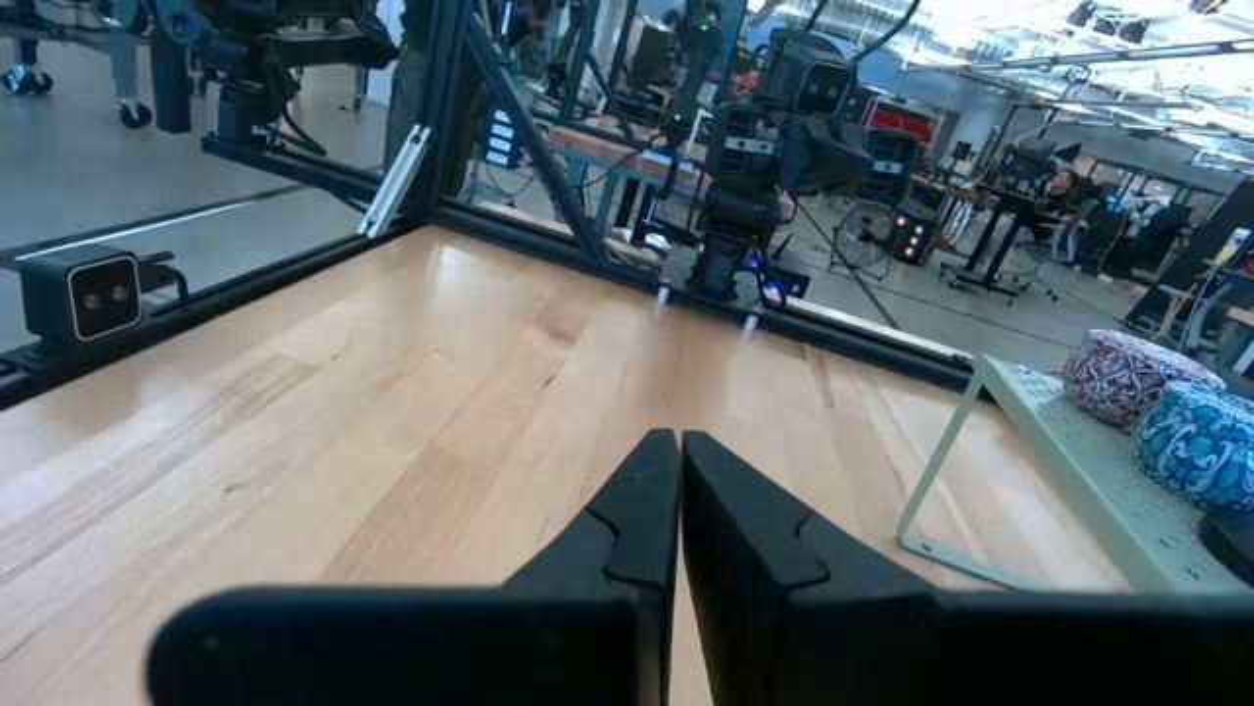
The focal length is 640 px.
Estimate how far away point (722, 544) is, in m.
0.076
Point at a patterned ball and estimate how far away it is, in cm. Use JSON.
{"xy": [1121, 369], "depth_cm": 32.1}
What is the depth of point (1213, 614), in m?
0.035
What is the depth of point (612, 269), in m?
0.753
